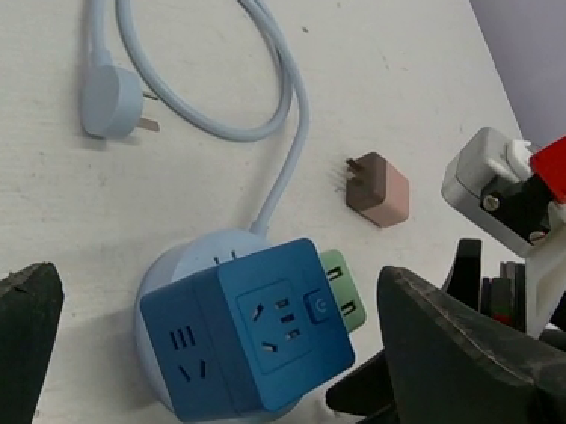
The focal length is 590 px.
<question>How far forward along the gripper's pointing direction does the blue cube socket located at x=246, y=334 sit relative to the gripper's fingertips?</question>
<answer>2.4cm.</answer>
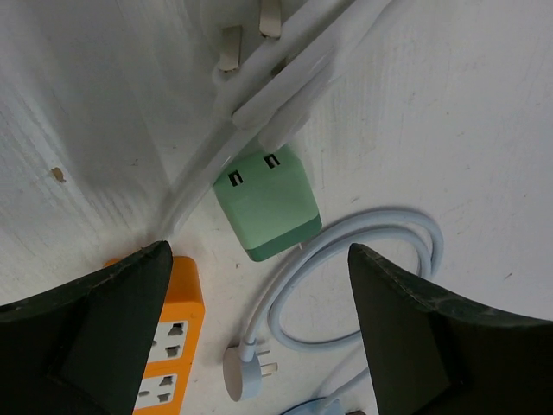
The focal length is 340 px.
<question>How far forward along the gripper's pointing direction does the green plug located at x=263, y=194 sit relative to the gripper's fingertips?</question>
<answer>1.8cm.</answer>
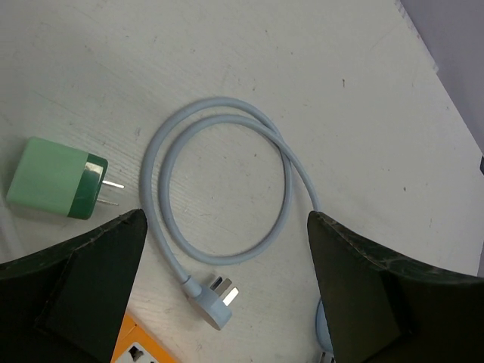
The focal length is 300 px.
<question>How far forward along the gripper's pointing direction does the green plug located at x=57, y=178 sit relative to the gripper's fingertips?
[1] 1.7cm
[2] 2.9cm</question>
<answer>2</answer>
